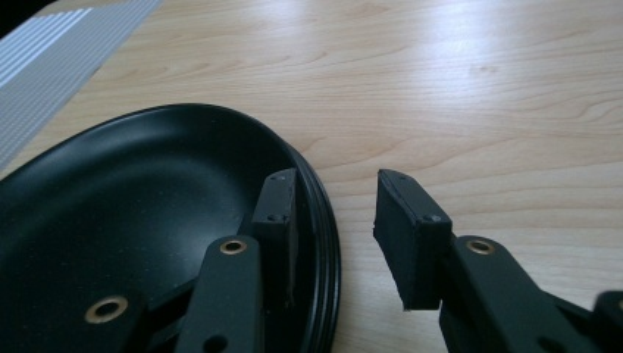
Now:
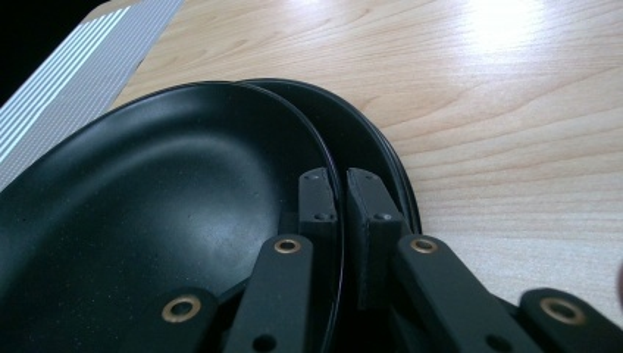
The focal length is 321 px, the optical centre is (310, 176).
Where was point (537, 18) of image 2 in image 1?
[462, 85]
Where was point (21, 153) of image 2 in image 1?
out of view
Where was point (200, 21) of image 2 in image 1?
[165, 37]
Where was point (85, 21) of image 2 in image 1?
[40, 15]
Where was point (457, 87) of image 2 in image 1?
[392, 138]
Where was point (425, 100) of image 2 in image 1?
[364, 147]
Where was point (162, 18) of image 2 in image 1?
[125, 27]
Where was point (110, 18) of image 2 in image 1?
[69, 17]
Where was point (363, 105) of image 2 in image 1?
[309, 144]
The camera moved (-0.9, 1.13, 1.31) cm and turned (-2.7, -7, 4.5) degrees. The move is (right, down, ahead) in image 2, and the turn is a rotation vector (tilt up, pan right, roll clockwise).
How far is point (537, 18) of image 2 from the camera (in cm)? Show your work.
In image 1: (462, 85)
Lens distortion: small
Without the rotation = (462, 85) rotated by (2.7, 7, -4.5) degrees = (507, 47)
Shift in x = 507 − 537 = -30 px
Pixels from centre = 507 − 310 = 197 px
Depth = (focal length × move right − pixels from centre × move ahead) ÷ shift = (321 × (-0.9) − 197 × 1.31) ÷ (-30) = (-288.9 − 258.07) ÷ (-30) = -546.97 ÷ (-30) = 18.2 cm
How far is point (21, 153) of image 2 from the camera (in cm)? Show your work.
In image 1: out of view, so can't triangulate
Depth by eye ≈ 36.2 cm
